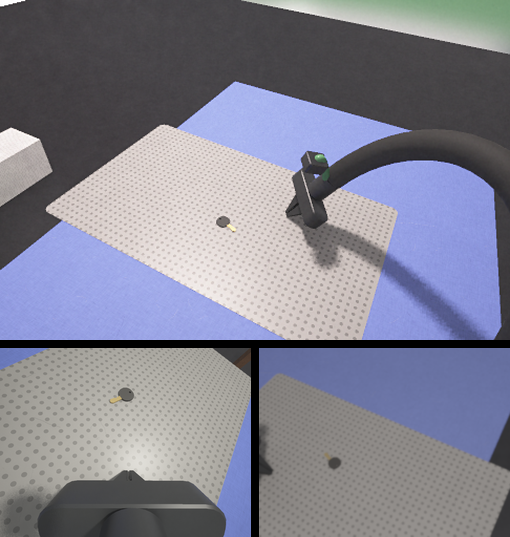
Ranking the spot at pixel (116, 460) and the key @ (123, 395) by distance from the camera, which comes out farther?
the key @ (123, 395)
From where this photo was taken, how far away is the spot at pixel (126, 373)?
about 8.7 inches
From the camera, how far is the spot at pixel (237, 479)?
about 7.9 inches
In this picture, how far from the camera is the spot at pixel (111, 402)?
about 7.5 inches
